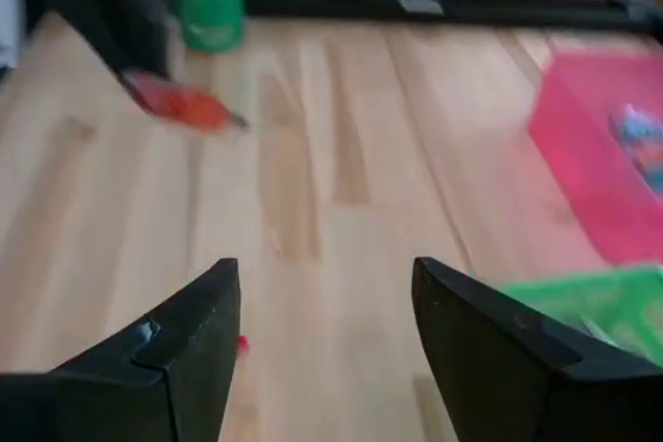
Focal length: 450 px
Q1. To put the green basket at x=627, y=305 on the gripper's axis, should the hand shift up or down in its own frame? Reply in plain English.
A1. In the gripper frame, pointing straight at the green basket at x=627, y=305 requires the gripper to move down.

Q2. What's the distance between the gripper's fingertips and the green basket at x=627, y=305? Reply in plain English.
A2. From the end effector fingertips to the green basket at x=627, y=305 it is 23.9 centimetres.

